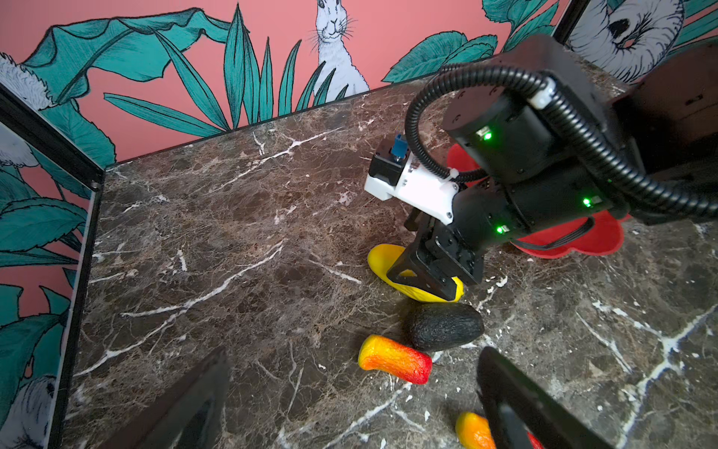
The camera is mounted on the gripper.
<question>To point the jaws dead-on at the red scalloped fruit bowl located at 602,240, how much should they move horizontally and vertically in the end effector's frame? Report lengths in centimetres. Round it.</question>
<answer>33 right, 8 down</answer>
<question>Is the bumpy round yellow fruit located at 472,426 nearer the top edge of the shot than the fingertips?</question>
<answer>No.</answer>
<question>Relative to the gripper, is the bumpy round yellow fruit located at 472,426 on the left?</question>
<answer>No.</answer>
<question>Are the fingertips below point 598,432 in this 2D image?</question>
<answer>No.</answer>
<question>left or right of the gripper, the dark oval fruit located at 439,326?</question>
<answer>right</answer>
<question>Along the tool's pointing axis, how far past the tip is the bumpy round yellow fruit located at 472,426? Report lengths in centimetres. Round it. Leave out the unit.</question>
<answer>7</answer>
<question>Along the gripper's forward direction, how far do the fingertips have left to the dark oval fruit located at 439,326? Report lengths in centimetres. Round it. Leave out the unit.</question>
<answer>14</answer>
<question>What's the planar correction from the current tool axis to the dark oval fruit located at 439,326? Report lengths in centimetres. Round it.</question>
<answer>10 right, 15 down</answer>
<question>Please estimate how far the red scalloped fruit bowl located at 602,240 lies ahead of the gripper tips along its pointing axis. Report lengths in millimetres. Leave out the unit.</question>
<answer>216</answer>
